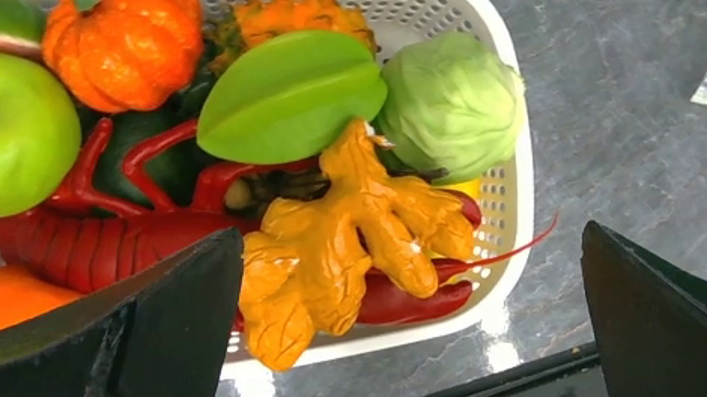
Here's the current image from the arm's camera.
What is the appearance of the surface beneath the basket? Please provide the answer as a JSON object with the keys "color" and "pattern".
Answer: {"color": "grey", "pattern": "marbled"}
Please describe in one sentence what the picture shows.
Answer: The picture shows a white perforated basket filled with what appear to be artificial foods, including a red lobster, a green cabbage, an orange pumpkin and a knobbly orange ginger root, with dark gripper jaws in the foreground.
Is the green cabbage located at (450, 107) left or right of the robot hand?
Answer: right
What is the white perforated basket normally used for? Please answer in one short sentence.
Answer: It is normally used for holding, storing or carrying items.
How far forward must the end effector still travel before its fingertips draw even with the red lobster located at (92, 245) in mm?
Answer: 84
